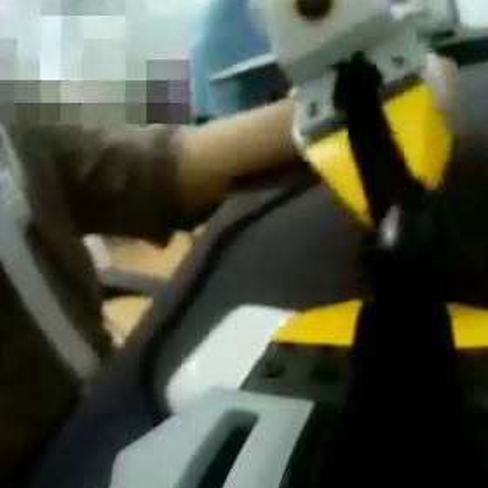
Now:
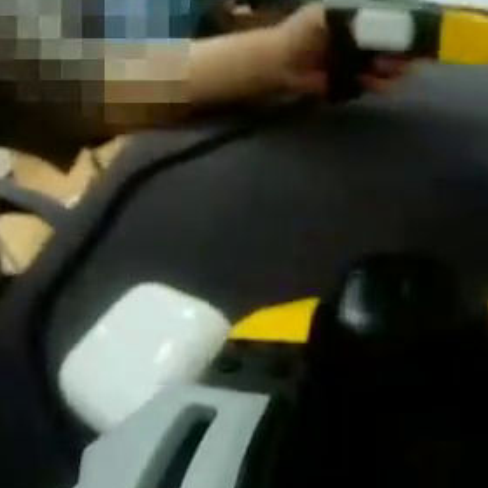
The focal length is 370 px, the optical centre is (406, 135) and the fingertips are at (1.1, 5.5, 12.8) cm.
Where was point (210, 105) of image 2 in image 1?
[280, 162]
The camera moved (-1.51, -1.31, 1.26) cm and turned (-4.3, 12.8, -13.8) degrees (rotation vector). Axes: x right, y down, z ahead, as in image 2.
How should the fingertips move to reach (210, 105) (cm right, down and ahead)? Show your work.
Same point in image 1: (280, 162)
Lens distortion: too large to triangulate
Depth by eye ≈ 29.0 cm
Right of the camera ≈ -17.2 cm
Down from the camera ≈ -2.7 cm
Offset = (right, down, depth) - fingertips = (-17.2, -2.7, 29.0) - (1.1, 5.5, 12.8) = (-18.3, -8.2, 16.2) cm
If I closed now, would that point be between the fingertips? no
